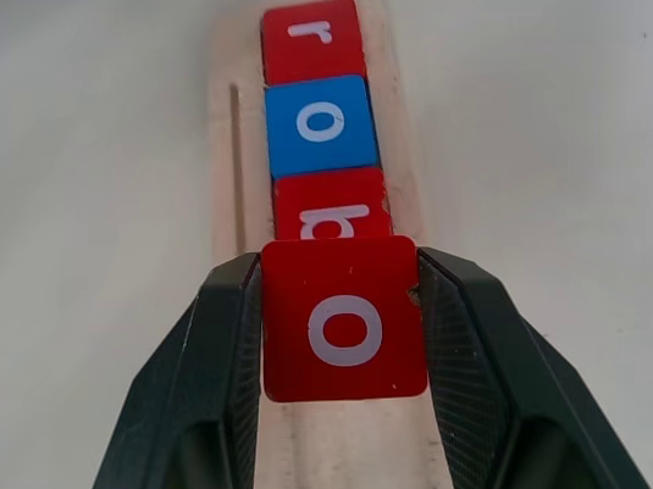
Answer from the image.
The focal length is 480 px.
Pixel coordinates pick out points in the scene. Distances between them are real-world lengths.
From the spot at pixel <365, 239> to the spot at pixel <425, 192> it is 5 cm.
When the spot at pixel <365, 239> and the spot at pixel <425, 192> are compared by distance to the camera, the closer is the spot at pixel <365, 239>.
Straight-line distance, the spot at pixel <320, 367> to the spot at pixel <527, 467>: 4 cm.
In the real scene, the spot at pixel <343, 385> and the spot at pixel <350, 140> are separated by 7 cm, point to point.
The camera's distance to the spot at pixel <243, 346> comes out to 7 cm.
